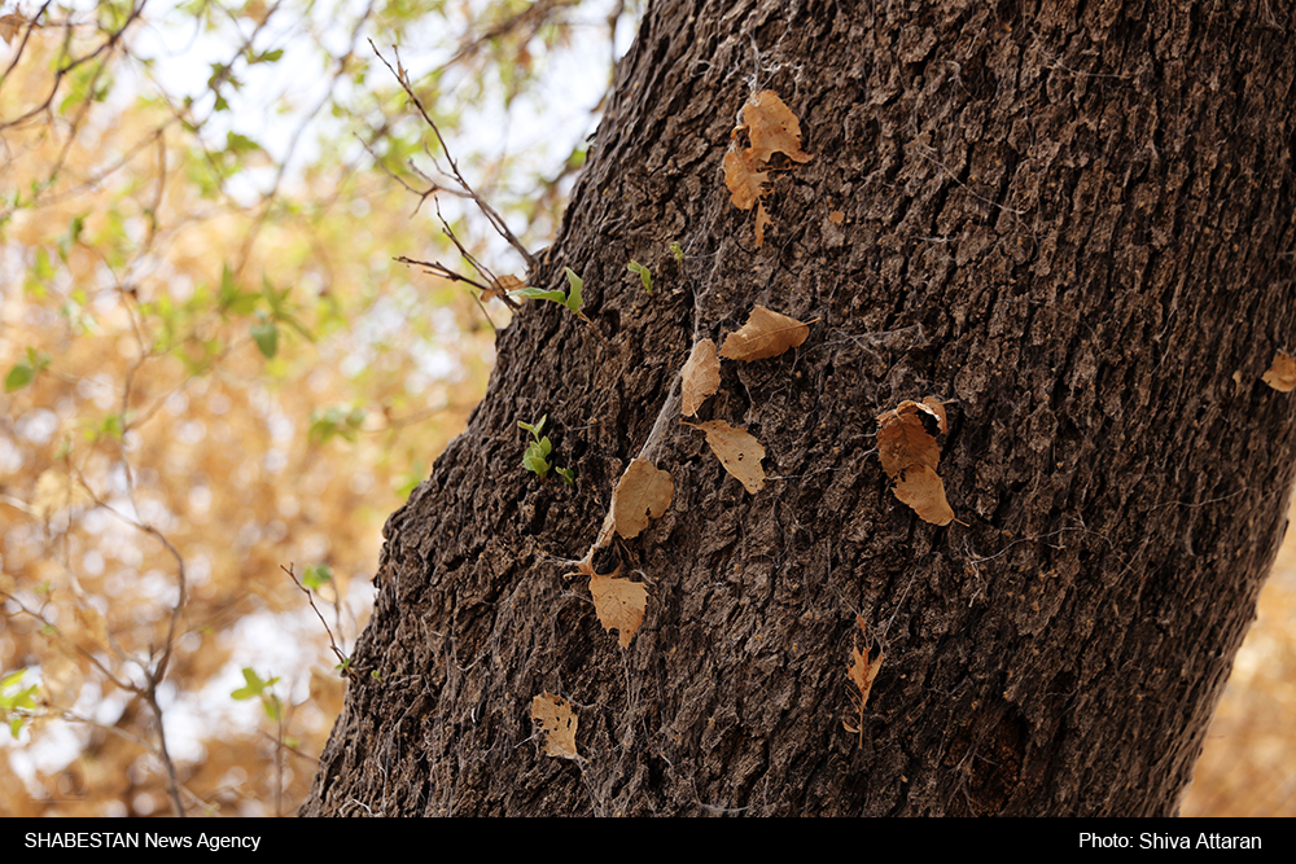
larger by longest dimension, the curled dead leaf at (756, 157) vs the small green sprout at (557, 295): The curled dead leaf
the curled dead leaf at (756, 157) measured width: 0.03 m
